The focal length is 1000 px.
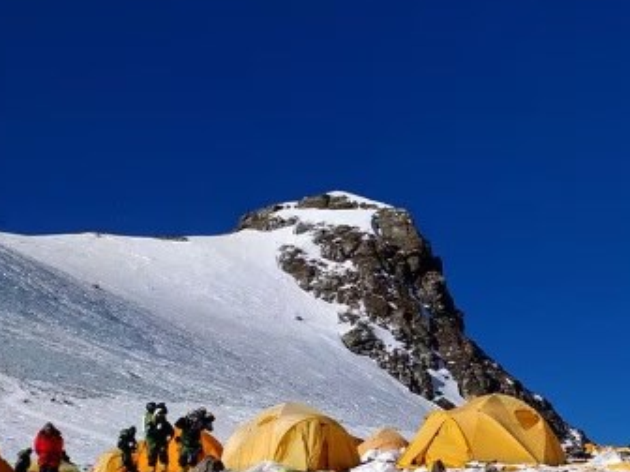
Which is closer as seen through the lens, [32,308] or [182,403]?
[182,403]

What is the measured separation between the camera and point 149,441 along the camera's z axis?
2400 cm

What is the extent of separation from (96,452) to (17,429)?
3367mm

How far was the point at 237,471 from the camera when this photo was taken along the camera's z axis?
23.8 meters

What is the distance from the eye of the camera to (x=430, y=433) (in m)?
24.2

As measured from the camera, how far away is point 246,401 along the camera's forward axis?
56.6m

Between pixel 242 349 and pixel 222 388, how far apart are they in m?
17.2

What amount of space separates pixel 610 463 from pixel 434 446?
13.8ft

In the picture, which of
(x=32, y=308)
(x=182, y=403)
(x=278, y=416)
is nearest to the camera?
(x=278, y=416)

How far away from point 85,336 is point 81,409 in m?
17.8

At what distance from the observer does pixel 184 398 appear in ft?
174

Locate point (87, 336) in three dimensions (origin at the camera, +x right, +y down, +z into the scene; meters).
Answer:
(-13.94, 6.23, 61.89)

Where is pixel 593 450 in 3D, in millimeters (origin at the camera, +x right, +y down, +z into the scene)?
(9093, 7011, 31928)

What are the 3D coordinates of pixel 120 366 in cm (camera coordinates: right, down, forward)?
(-1085, 737, 5634)

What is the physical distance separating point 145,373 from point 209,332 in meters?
22.0

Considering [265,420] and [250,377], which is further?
[250,377]

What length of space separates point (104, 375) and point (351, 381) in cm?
2933

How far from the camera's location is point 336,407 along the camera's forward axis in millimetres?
65045

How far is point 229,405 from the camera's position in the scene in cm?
5373

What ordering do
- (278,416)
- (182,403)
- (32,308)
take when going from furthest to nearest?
(32,308)
(182,403)
(278,416)

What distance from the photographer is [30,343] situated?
54887mm

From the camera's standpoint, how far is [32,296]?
67169mm
